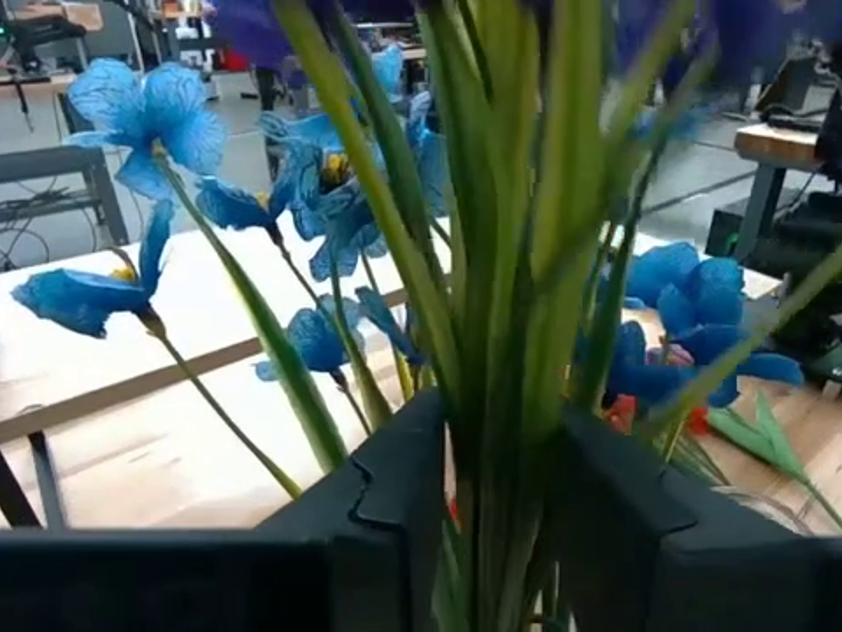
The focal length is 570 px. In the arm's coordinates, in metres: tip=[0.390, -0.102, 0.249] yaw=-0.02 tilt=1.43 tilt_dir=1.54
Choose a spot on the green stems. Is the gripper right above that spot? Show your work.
Green stems: at (506, 301)
Going straight down, the gripper lands at: (498, 419)
Offset right in the picture ≈ -0.001 m
Offset up in the picture ≈ -0.004 m
Picture right, in the arm's axes = (cos(yaw), sin(yaw)) = (cos(-0.02), sin(-0.02)) = (1.000, -0.020)
Picture up, in the arm's axes = (-sin(yaw), cos(yaw)) = (0.020, 1.000)
Move = offset right × picture right + offset up × picture up = -0.001 × (1.000, -0.020) + (-0.004) × (0.020, 1.000) = (-0.001, -0.004) m
New position = tip + move = (0.390, -0.102) + (-0.001, -0.004) = (0.389, -0.106) m
Distance to move = √((-0.001)² + (-0.004)²) = 0.004 m
Lined up (within 0.02 m)? 0.004 < 0.02, so yes
